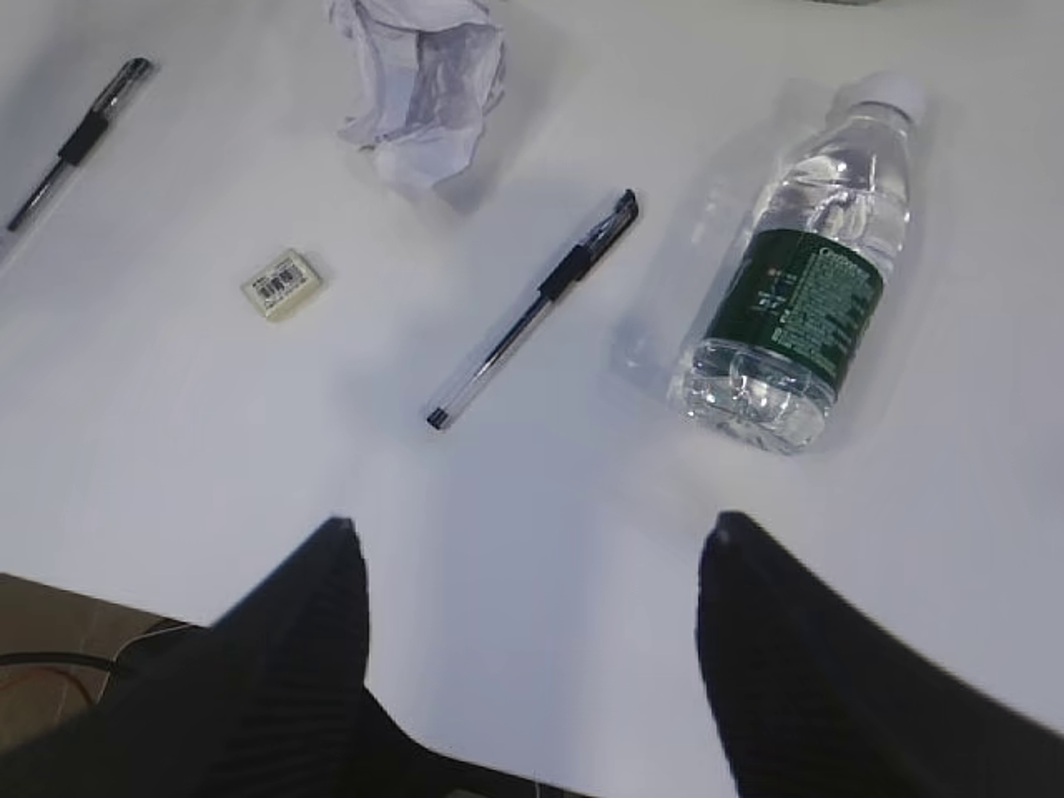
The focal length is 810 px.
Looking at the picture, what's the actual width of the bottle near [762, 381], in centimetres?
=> I'd say 5.8cm.
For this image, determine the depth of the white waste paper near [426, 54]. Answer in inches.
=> Depth: 15.7in.
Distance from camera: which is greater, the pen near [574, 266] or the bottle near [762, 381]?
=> The pen is further.
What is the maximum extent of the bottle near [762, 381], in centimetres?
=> It's 17.7cm long.
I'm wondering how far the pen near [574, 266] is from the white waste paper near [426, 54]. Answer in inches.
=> I'd say 5.0in.
